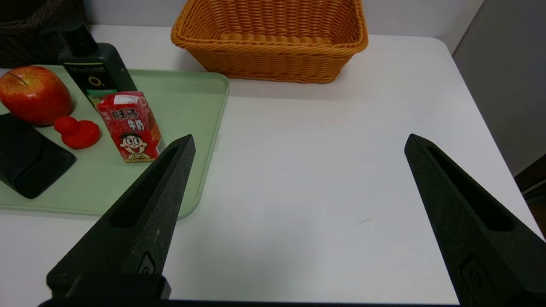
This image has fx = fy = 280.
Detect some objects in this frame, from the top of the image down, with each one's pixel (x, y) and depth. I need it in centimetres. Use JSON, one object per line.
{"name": "orange wicker basket", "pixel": [304, 41], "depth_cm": 52.8}
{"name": "dark green bottle", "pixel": [98, 70], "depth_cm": 36.0}
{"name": "red apple", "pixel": [35, 95], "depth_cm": 36.9}
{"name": "green tray", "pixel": [182, 104], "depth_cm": 43.9}
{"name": "red milk carton", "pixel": [129, 118], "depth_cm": 32.2}
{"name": "small red knob", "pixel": [82, 134], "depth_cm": 37.5}
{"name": "black plastic object", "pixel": [30, 162], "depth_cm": 33.1}
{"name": "black plastic object", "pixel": [134, 236], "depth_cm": 6.9}
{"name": "black plastic object", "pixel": [490, 257], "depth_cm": 6.7}

